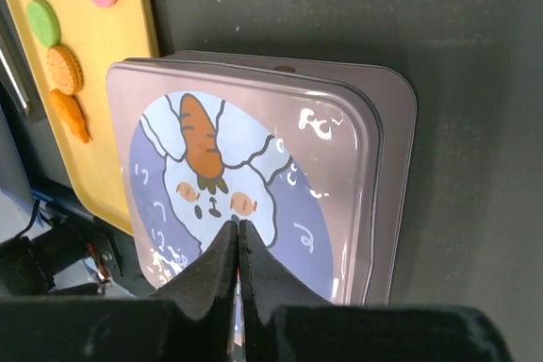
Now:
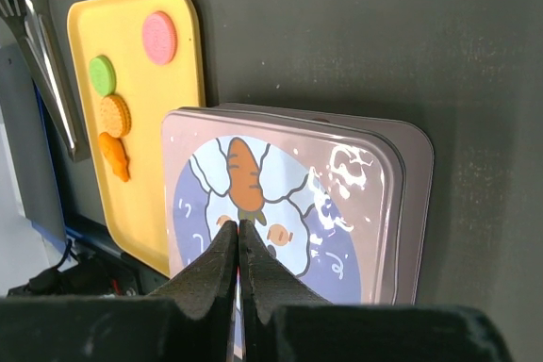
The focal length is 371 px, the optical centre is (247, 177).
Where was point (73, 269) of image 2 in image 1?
[45, 235]
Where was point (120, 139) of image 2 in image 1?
[73, 95]
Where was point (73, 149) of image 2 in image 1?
[26, 109]
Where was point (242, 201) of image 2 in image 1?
[201, 166]
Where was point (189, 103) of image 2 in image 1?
[137, 53]
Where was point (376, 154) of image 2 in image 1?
[347, 111]
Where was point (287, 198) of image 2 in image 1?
[249, 163]
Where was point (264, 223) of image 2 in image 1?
[226, 191]
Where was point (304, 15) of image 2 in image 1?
out of view
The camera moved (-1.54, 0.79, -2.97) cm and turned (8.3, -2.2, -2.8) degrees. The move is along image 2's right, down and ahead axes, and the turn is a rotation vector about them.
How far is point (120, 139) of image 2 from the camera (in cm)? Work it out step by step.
In image 1: (73, 95)
Lens distortion: small
With the camera's turn undone = (73, 95) rotated by (-8.3, 2.2, 2.8) degrees = (96, 143)
Shift in x = 96 - 120 = -24 px
Pixels from centre = 96 - 247 = -151 px
Depth = (focal length * move right - pixels from centre * move ahead) / shift = (371 * (-1.54) - (-151) * (-2.97)) / (-24) = (-571.34 - 448.47) / (-24) = -1019.81 / (-24) = 42.5 cm
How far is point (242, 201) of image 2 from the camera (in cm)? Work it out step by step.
In image 1: (201, 166)
Lens distortion: small
With the camera's turn undone = (201, 166) rotated by (-8.3, 2.2, 2.8) degrees = (214, 218)
Shift in x = 214 - 242 = -28 px
Pixels from centre = 214 - 247 = -33 px
Depth = (focal length * move right - pixels from centre * move ahead) / shift = (371 * (-1.54) - (-33) * (-2.97)) / (-28) = (-571.34 - 98.01) / (-28) = -669.35 / (-28) = 23.9 cm
